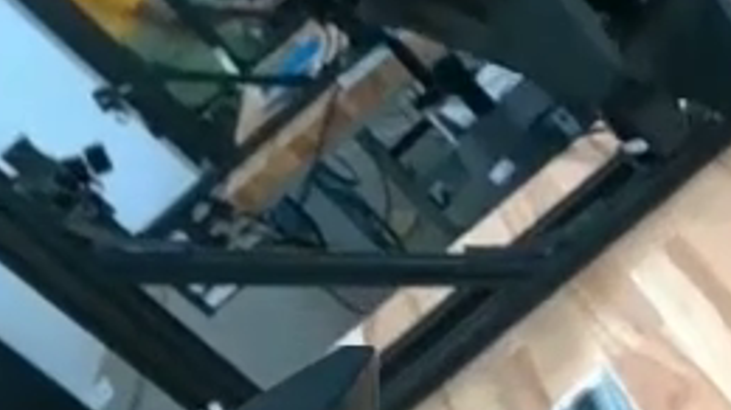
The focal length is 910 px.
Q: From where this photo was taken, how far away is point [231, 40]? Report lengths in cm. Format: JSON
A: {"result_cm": 253.7}
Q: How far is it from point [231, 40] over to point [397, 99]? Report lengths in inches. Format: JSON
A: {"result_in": 40.6}
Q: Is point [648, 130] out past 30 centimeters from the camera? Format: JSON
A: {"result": true}
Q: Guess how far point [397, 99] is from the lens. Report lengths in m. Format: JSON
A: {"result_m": 1.619}
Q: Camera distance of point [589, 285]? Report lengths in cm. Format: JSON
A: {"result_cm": 62.2}
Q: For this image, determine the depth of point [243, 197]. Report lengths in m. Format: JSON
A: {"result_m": 1.662}
